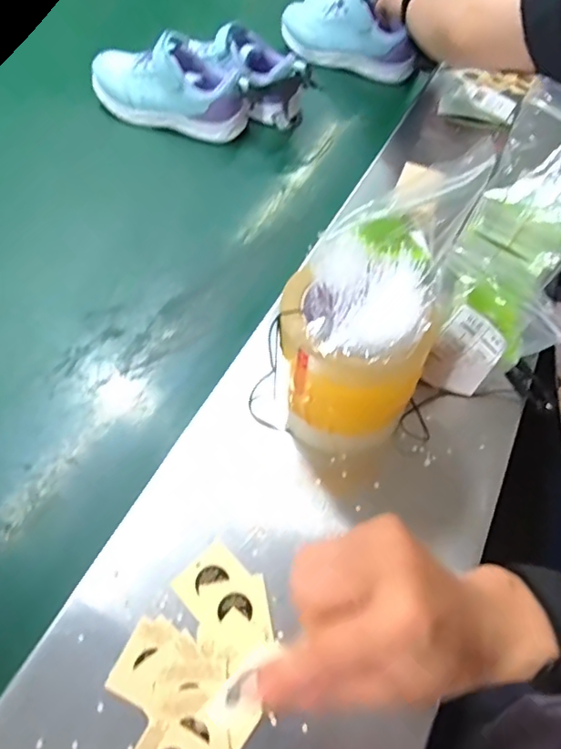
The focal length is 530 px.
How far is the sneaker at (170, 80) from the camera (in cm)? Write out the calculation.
Edges: (91, 65), (248, 102)
Actual size parallel to the image plane ≈ 20.6 cm
Size in the image = sqrt((248 - 91)^2 + (102 - 65)^2) = 161 px
Distance = focal length * actual size / size in the image = 530 * 20.6 / 161 = 67.8 cm
